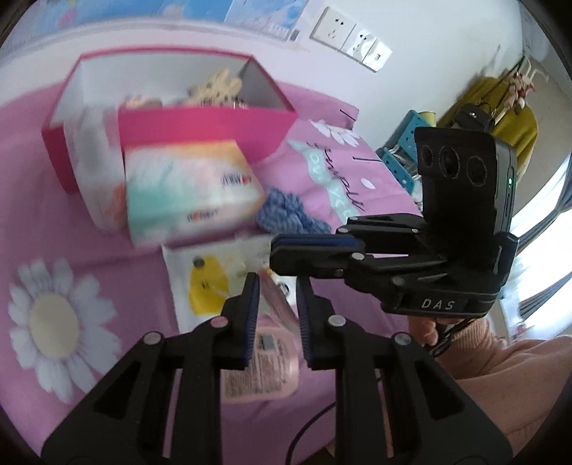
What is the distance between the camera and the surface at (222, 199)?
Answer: 0.18 m.
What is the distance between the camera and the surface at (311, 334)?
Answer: 0.08 m.
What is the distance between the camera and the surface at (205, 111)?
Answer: 0.18 m.
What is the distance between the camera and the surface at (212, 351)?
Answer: 0.07 m.
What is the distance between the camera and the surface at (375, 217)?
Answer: 0.17 m.
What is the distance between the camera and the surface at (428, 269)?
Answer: 0.10 m.
